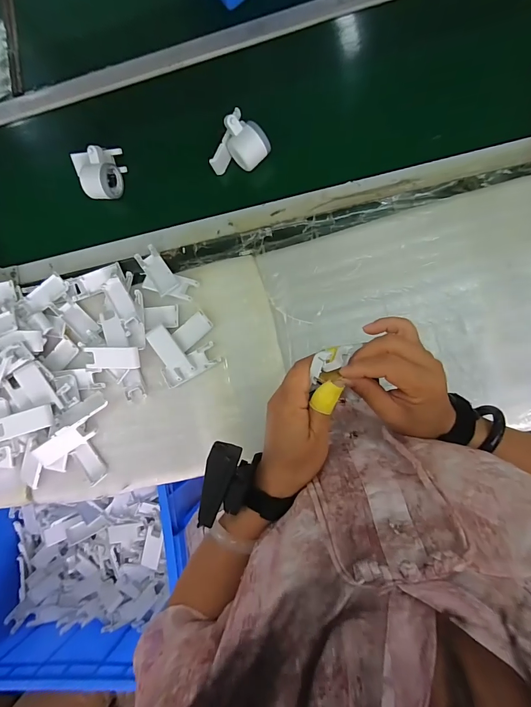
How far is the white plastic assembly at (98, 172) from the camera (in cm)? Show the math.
Endpoints: (74, 169), (127, 169)
Physical size ≈ 9.6 cm
Apparent size = 127 - 74 = 53 px
Focal length ≈ 350 px
Distance from the camera = focal length · physical size / apparent size = 350 · 9.6 / 53 = 63.4 cm
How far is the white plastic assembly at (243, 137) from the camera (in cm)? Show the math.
Endpoints: (214, 171), (259, 126)
Physical size ≈ 10.9 cm
Apparent size = √((259 - 214)² + (171 - 126)²) = 64 px
Distance from the camera = focal length · physical size / apparent size = 350 · 10.9 / 64 = 59.6 cm
